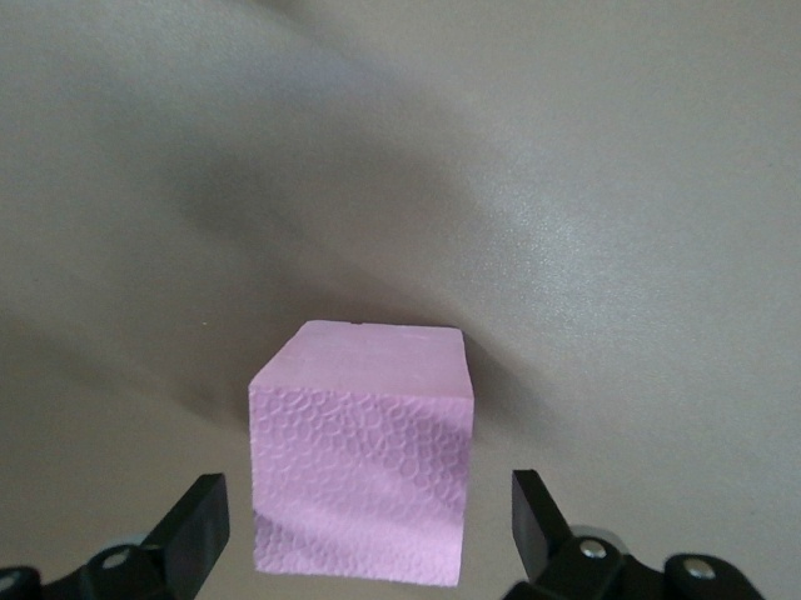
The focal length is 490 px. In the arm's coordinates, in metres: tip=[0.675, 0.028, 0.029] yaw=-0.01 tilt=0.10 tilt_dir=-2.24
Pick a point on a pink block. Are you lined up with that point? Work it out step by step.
Pink block: pixel (363, 406)
Going straight down, the gripper lands at: (371, 478)
Gap right in the image ≈ 0.003 m
Gap up in the image ≈ 0.039 m
Image right, in the arm's axes = (cos(yaw), sin(yaw)) = (cos(-0.01), sin(-0.01)) = (1.000, -0.010)
Image up, in the arm's axes = (-sin(yaw), cos(yaw)) = (0.010, 1.000)
Move = gap right × image right + gap up × image up = 0.003 × (1.000, -0.010) + 0.039 × (0.010, 1.000) = (0.003, 0.039) m
New position = tip + move = (0.675, 0.028) + (0.003, 0.039) = (0.678, 0.067) m
Distance to move = √(0.003² + 0.039²) = 0.039 m
Lined up (within 0.02 m)? 0.039 ≥ 0.02, so no
